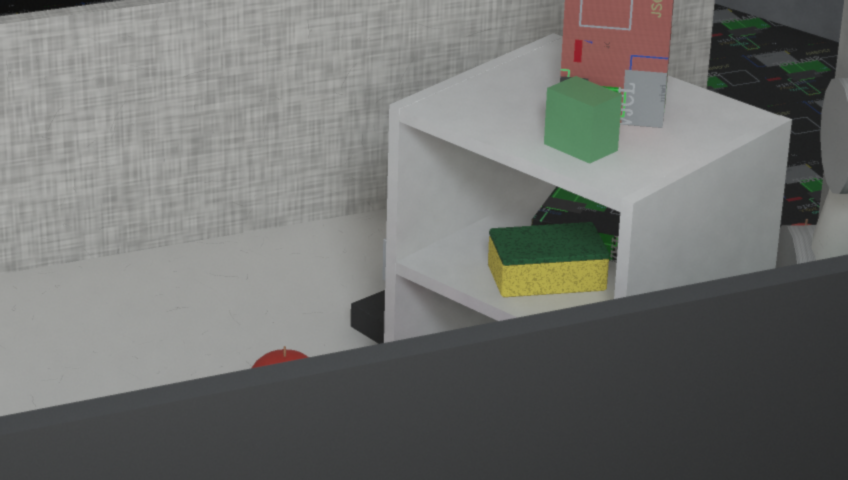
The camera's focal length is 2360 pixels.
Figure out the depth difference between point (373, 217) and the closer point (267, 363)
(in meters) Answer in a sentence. Subtracting the depth of point (267, 363) from that of point (373, 217) gives 0.41 m.
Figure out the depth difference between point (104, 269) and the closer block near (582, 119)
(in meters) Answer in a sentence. Subtracting the depth of the block near (582, 119) from that of point (104, 269) gives 0.50 m.
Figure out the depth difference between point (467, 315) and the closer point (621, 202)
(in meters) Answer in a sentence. Subtracting the depth of point (621, 202) from that of point (467, 315) gives 0.34 m.
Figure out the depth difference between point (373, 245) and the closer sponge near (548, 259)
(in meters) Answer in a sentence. Subtracting the depth of the sponge near (548, 259) from that of point (373, 245) gives 0.46 m.
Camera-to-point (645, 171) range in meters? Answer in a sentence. From the viewpoint of this photo, point (645, 171) is 2.03 m away.
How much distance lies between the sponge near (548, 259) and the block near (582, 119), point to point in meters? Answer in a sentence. The direct distance between the sponge near (548, 259) and the block near (582, 119) works out to 0.16 m.
